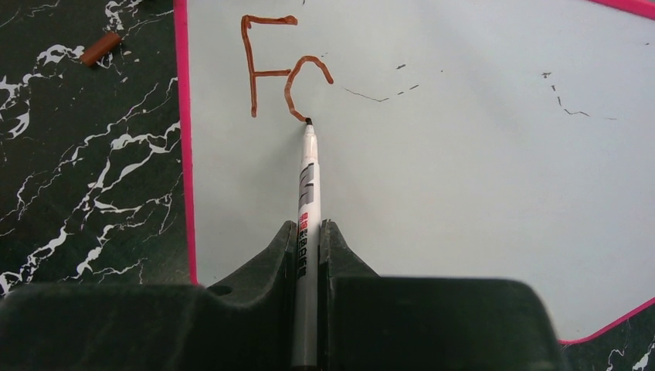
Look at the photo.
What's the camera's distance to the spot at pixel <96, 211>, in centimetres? 32.0 cm
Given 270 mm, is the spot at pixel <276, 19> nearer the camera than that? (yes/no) Yes
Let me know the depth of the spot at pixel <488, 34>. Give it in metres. 0.161 m
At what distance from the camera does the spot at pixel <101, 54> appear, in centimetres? 32.9 cm
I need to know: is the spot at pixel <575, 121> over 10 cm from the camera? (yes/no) Yes
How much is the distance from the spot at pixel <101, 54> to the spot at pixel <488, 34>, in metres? 0.351 m
